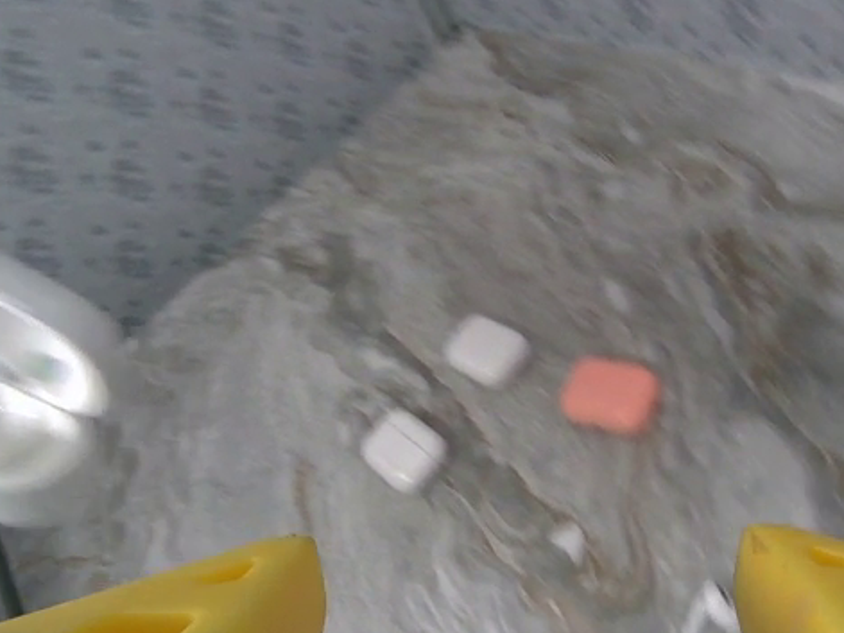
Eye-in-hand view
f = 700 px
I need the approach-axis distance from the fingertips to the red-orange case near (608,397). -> about 29.3 cm
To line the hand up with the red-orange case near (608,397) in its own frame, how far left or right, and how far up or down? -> right 5.4 cm, then down 16.6 cm
